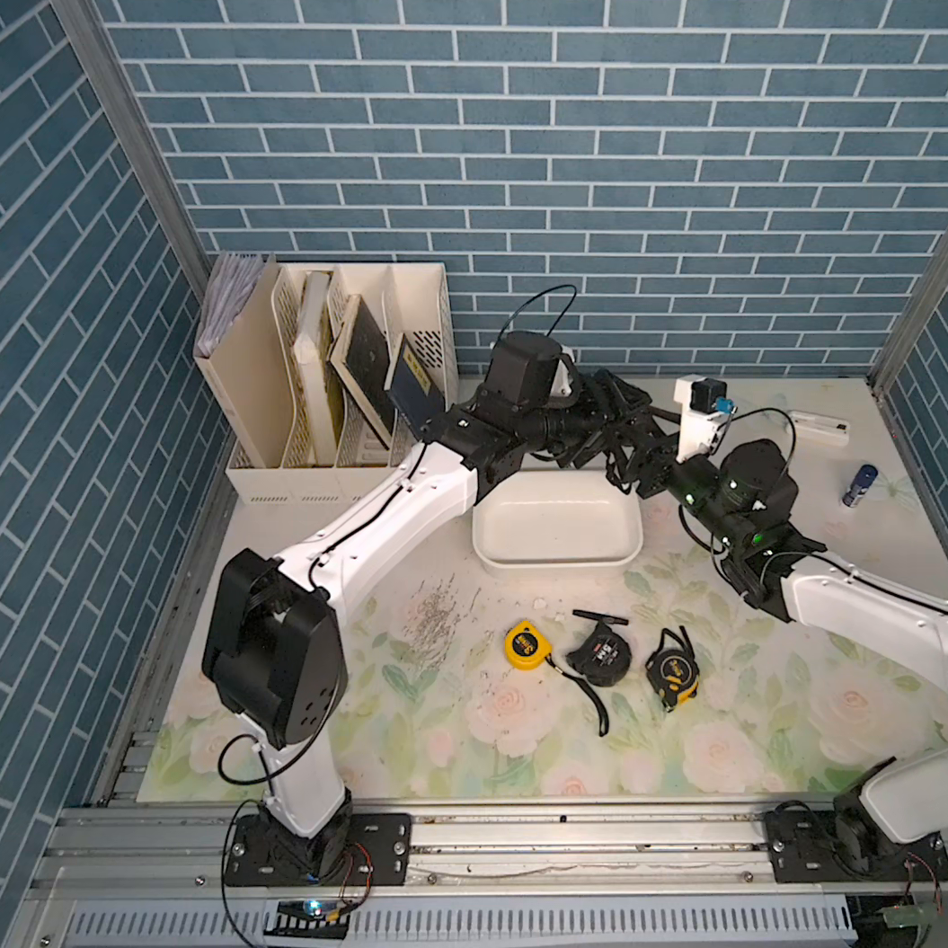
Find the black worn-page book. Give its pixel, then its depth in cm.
(358, 359), 100.4 cm
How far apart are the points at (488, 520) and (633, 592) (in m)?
0.247
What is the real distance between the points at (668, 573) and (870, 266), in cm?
60.9
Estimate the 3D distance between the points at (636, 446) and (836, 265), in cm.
59.1
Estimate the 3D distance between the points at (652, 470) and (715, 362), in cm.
60.5
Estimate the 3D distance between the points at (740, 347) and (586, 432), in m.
0.608
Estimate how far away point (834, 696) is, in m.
0.873
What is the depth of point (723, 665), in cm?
89.8
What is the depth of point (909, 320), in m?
1.149
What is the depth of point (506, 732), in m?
0.840
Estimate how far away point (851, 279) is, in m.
1.110
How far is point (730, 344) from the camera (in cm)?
122.1
